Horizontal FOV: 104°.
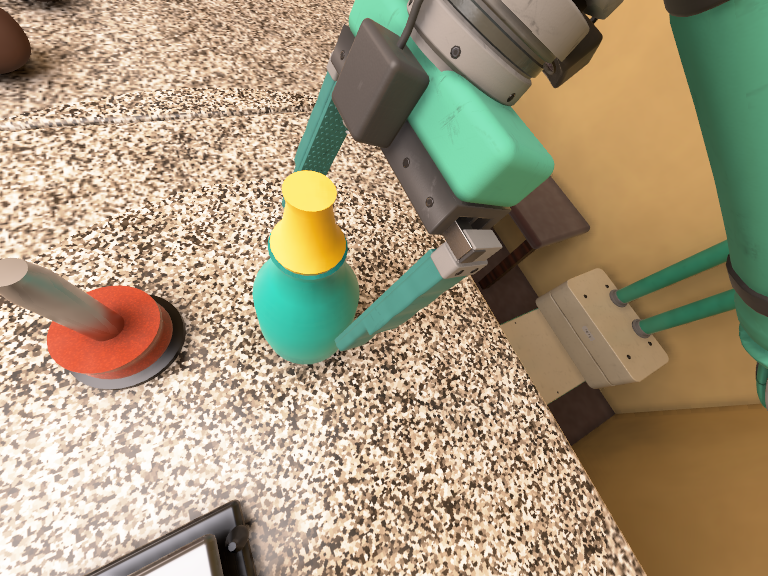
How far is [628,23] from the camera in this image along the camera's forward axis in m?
1.03

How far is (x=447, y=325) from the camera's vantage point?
44.4 centimetres

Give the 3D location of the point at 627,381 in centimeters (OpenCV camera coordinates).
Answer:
(90.7, 34.8, 111.5)

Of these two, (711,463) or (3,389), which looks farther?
(711,463)

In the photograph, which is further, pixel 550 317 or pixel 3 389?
pixel 550 317

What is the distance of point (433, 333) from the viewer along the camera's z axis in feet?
1.42

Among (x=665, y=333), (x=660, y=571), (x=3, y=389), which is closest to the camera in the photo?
(x=3, y=389)

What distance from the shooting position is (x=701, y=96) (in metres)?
0.12

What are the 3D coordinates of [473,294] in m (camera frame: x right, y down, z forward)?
(0.143, 0.010, 0.479)

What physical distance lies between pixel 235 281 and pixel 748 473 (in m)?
1.25

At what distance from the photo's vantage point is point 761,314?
163 millimetres

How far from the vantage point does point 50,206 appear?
1.269 ft

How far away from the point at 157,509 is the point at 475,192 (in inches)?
15.46

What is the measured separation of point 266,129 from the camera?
532 mm

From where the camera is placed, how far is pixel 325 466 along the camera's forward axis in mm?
332

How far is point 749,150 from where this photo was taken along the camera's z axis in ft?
0.38

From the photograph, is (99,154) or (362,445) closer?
(362,445)

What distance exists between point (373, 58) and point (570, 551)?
51.4cm

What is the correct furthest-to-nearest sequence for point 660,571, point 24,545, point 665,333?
point 665,333
point 660,571
point 24,545

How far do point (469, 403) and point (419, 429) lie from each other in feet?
0.26

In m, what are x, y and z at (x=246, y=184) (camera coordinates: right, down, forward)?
(-0.217, -0.163, 0.471)

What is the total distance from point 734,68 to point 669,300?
4.711 ft

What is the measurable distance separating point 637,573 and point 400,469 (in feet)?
1.02
